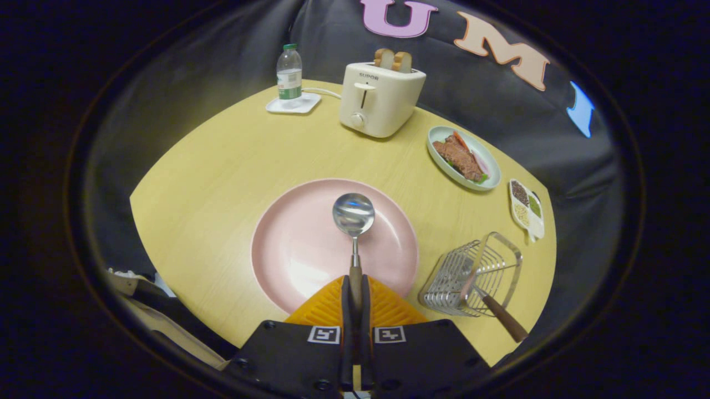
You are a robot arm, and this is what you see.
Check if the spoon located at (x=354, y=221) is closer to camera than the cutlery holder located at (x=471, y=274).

no

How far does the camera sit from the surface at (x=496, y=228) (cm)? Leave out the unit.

28

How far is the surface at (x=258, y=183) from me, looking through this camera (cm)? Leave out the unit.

28

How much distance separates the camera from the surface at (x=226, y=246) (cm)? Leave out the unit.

22

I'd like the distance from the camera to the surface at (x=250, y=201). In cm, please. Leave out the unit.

26

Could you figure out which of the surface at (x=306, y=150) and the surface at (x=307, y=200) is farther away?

surface at (x=306, y=150)

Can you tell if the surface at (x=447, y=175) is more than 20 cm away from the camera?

yes

